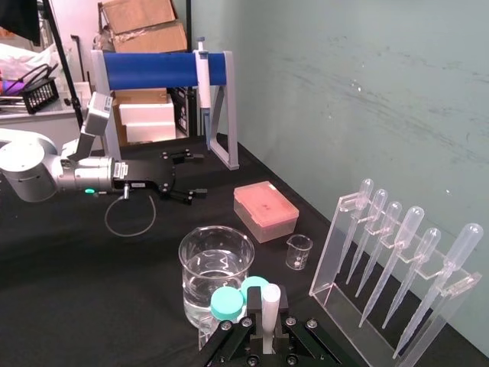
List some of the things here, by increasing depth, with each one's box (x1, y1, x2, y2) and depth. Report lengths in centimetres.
clear plastic pipette: [393, 223, 484, 359], 26.0 cm
clear plastic pipette: [382, 228, 441, 329], 28.2 cm
clear plastic pipette: [359, 206, 424, 327], 29.2 cm
bottle with turquoise cap: [199, 286, 244, 349], 31.2 cm
clear plastic pipette: [355, 202, 402, 297], 31.9 cm
bottle with turquoise cap: [241, 276, 269, 306], 33.7 cm
clear plastic pipette: [346, 189, 388, 284], 34.0 cm
clear plastic pipette: [337, 179, 374, 273], 35.5 cm
clear acrylic rack: [309, 179, 483, 367], 37.4 cm
glass beaker: [179, 226, 254, 327], 42.0 cm
small glass beaker: [286, 235, 313, 271], 52.6 cm
pink lidded plastic box: [234, 181, 299, 243], 55.8 cm
black basket: [21, 78, 59, 114], 122.2 cm
cardboard box: [103, 0, 176, 34], 162.4 cm
cardboard box: [113, 22, 187, 53], 168.9 cm
white box: [119, 95, 174, 126], 173.2 cm
cardboard box: [112, 89, 167, 146], 175.1 cm
white box: [125, 122, 176, 142], 180.4 cm

